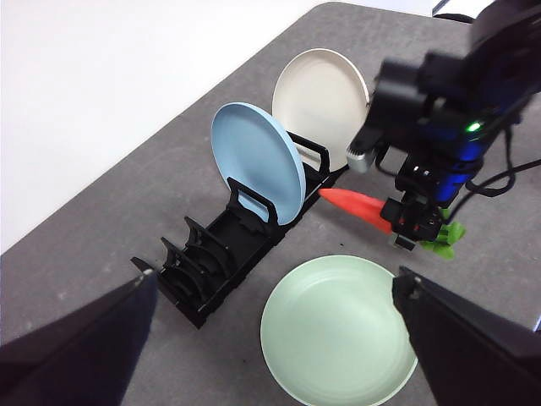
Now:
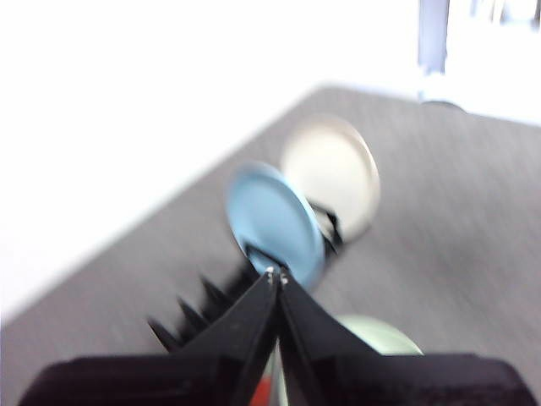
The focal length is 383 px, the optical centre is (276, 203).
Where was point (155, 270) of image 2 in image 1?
[143, 206]
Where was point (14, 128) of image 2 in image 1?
out of view
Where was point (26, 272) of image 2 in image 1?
[14, 209]
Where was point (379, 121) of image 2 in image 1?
[382, 42]
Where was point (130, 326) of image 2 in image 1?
[119, 263]
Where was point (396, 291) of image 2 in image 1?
hidden
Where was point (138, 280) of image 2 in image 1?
[126, 217]
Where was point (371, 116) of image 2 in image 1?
[374, 36]
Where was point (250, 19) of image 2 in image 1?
out of view
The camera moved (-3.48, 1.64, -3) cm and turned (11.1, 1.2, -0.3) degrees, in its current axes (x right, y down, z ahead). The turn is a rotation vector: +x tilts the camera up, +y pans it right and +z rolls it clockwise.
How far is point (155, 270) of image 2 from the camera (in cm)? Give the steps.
Match in image 1: (143, 206)
Lens distortion: small
Corrected for the turn = (143, 206) rotated by (-11.1, -1.2, 0.3) degrees = (131, 281)
Disparity in x = 131 − 155 = -24 px
Pixels from centre = 131 − 276 = -145 px
Depth = (focal length × move right − pixels from centre × move ahead) ÷ disparity = (383 × (-3.48) − (-145) × (-3)) ÷ (-24) = (-1332.84 − 435) ÷ (-24) = -1767.84 ÷ (-24) = 73.7 cm
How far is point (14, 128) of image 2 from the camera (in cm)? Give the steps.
Match in image 1: out of view, so can't triangulate
Depth by eye ≈ 64.2 cm
